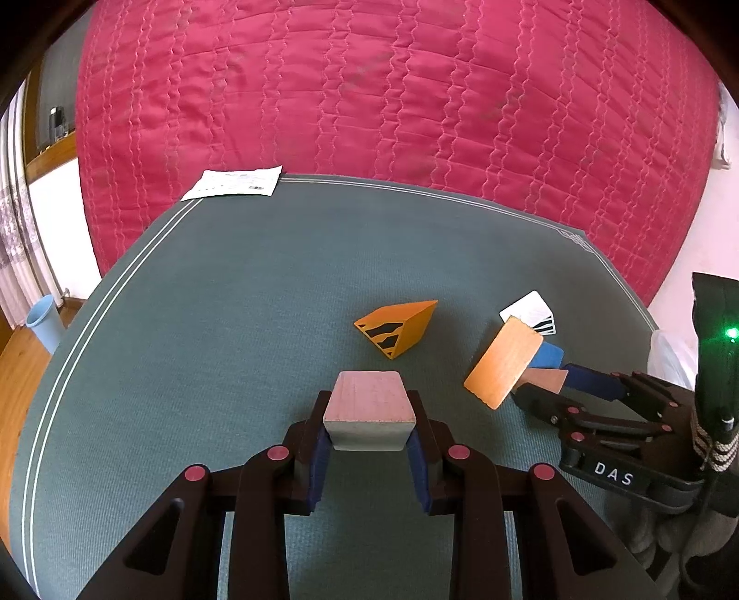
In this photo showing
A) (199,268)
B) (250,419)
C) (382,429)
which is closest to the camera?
(382,429)

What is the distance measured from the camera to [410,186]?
17.35 inches

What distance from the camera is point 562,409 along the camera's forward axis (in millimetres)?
130

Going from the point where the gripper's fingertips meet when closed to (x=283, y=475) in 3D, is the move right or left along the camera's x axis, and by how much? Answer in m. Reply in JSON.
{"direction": "left", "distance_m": 0.026}

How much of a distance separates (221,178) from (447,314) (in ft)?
1.333

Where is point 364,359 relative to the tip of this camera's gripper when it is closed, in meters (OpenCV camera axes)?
(-0.004, -0.012, 0.057)

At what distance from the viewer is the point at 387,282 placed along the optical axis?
0.248m

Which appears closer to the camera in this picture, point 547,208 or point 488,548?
point 488,548

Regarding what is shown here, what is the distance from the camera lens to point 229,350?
0.176m

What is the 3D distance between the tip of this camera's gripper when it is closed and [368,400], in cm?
2.3

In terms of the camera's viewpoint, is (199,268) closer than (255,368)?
No

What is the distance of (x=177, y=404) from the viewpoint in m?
0.141

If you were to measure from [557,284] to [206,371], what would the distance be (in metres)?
0.381

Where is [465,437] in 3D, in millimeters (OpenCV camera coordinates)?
(57, 68, 156)

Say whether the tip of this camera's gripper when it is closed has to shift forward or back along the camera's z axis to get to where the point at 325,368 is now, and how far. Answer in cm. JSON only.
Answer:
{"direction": "forward", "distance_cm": 4.8}

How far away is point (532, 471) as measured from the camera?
6.5 centimetres

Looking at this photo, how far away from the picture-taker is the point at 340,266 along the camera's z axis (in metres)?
0.256

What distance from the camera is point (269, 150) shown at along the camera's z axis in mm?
398

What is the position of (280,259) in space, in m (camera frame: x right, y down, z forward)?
(-0.084, -0.061, 0.252)

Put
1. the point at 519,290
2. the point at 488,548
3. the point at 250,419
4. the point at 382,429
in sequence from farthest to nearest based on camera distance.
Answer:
the point at 519,290, the point at 250,419, the point at 382,429, the point at 488,548

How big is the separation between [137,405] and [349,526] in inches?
5.83

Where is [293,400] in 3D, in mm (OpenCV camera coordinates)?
(-45, 45, 159)

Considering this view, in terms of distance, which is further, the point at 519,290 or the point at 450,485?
the point at 519,290

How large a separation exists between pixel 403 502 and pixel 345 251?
0.225m

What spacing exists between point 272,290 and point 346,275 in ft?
0.217

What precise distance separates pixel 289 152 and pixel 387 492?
488 mm

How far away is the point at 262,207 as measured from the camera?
1.066ft
